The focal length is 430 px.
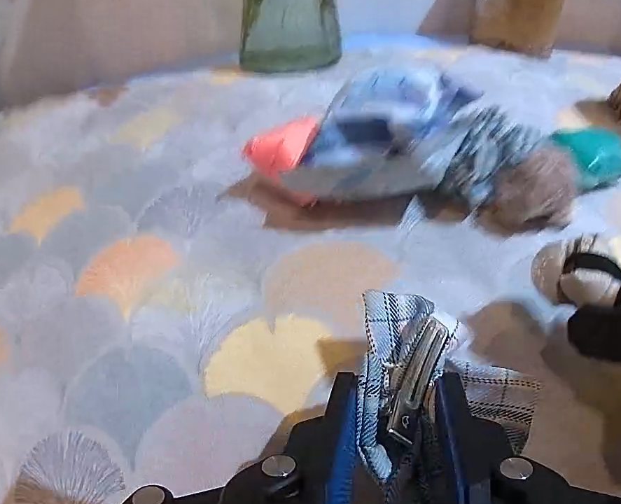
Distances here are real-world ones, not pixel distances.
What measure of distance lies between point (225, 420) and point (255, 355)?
28 millimetres

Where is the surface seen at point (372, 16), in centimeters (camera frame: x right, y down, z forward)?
(5.4, -24.5, 39.7)

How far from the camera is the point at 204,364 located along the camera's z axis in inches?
6.25

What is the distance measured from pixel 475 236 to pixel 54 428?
0.680ft

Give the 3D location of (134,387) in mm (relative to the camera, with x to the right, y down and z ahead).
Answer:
(-71, 51, 153)

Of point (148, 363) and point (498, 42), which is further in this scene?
point (498, 42)

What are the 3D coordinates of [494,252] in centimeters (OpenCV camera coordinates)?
(8.6, 0.0, 18.8)

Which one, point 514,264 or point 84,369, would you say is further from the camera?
point 514,264

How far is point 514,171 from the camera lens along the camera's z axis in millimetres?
184

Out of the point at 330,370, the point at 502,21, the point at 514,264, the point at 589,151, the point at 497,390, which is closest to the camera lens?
the point at 497,390

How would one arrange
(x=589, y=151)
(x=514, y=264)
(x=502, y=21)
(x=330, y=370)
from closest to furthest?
1. (x=330, y=370)
2. (x=514, y=264)
3. (x=589, y=151)
4. (x=502, y=21)

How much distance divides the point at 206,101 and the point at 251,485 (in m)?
0.284

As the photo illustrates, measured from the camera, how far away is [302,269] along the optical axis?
18.8 centimetres

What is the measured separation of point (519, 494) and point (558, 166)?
0.170m

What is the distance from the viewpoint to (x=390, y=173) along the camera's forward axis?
17.6cm

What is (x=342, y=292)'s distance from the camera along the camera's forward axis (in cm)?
17.8

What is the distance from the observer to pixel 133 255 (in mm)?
200

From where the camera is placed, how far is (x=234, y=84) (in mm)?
320

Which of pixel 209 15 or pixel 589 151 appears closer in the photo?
pixel 589 151

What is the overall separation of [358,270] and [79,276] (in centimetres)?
13.8

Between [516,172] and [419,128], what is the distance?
5.7cm

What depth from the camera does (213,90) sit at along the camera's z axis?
31.6cm

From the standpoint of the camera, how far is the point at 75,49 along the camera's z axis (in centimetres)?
34.5
